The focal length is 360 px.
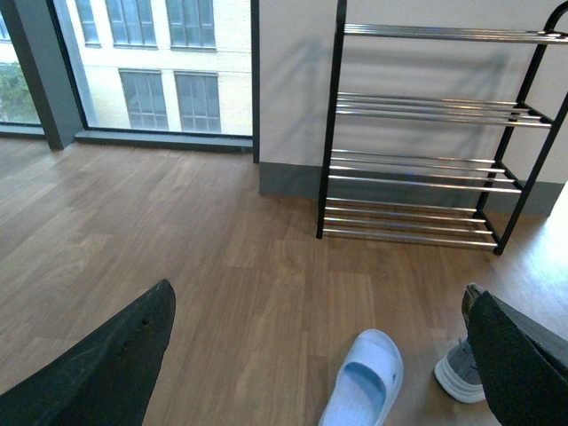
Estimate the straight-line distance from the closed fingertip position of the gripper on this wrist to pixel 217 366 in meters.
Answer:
0.60

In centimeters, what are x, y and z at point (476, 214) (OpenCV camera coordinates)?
(60.7, -1.1, 110.9)

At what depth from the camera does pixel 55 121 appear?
1.55 meters

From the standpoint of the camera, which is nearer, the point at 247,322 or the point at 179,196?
the point at 247,322

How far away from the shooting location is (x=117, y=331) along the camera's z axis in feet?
0.25

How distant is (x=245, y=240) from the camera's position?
37.83 inches

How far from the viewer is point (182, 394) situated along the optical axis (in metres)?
0.59

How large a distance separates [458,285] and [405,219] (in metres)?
0.30

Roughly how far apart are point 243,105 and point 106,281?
1183 millimetres

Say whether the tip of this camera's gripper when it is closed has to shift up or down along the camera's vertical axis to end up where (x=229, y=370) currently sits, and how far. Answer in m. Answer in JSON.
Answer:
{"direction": "down", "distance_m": 0.253}

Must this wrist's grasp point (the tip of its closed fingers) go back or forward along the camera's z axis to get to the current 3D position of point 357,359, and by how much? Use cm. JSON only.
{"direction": "forward", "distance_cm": 48.3}

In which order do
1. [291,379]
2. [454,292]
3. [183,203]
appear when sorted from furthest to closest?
[183,203]
[454,292]
[291,379]

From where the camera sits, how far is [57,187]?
1227 mm

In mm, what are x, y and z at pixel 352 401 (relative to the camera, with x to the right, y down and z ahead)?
(108, 286, 547)

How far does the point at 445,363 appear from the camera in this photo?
0.61m

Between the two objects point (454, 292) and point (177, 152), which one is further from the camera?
point (177, 152)

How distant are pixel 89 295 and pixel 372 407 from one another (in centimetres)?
62.7

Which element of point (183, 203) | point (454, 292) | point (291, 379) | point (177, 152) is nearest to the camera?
point (291, 379)

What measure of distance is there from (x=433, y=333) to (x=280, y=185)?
0.66m

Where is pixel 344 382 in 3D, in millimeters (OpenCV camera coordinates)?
(100, 267, 573)

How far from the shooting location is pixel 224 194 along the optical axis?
3.918ft

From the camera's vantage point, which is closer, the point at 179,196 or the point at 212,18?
the point at 179,196

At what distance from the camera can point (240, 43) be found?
1.60m

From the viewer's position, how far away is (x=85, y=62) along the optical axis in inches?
66.31

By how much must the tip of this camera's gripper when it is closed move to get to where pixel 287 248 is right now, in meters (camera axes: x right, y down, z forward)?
(0.004, 0.058, 0.826)

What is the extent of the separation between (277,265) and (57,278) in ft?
1.71

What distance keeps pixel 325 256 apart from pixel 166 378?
1.501 ft
